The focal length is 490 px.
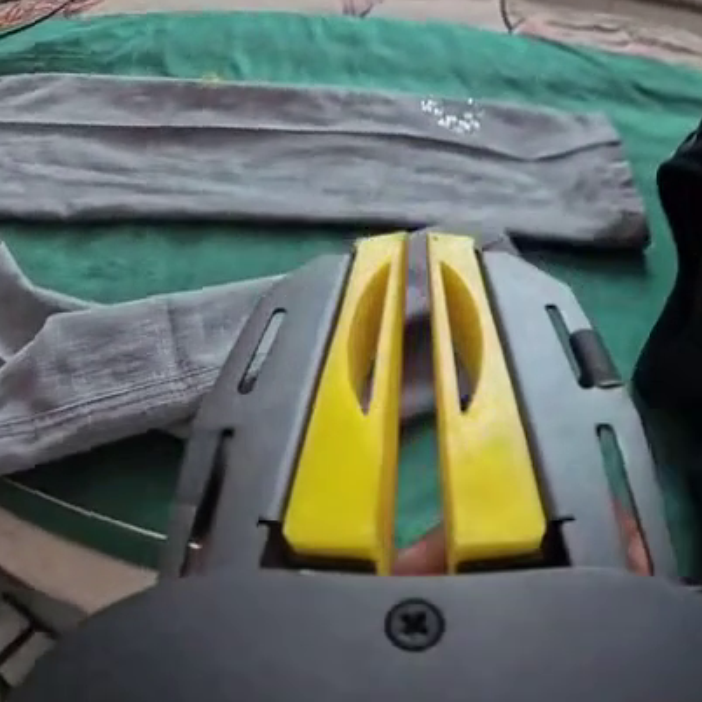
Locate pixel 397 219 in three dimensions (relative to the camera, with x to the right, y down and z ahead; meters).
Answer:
(0.063, -0.184, 0.667)

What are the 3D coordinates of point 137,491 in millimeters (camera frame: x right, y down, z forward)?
(-224, 151, 490)

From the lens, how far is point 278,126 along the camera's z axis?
0.793 metres

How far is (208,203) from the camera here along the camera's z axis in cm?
70.8

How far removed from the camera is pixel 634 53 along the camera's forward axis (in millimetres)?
1014

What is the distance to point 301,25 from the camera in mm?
988

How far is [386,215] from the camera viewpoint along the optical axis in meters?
0.682

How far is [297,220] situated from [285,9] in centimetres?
85.0

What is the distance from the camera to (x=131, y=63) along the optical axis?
954 millimetres

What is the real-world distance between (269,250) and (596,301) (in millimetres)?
456

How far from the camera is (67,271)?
653 millimetres

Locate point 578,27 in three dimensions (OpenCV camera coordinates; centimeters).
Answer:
(64.5, -91.9, 109.8)

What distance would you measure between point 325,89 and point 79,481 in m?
0.749

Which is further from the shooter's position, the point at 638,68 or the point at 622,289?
the point at 638,68

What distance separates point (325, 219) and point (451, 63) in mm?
536

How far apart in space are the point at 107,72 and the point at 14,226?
1.679ft

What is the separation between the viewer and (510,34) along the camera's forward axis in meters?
0.977

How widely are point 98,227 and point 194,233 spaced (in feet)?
0.544

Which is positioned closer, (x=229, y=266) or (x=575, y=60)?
(x=229, y=266)

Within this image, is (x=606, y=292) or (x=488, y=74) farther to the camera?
(x=488, y=74)

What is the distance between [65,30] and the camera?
105.6 centimetres
